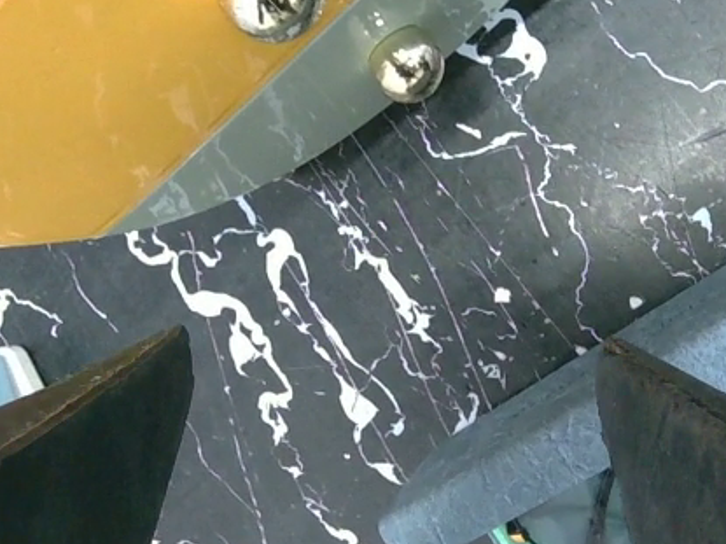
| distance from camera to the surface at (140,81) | 16 cm. |
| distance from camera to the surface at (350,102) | 23 cm. |
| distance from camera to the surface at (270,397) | 31 cm. |
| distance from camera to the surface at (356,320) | 29 cm. |
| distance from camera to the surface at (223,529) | 33 cm. |
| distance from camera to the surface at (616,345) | 13 cm. |
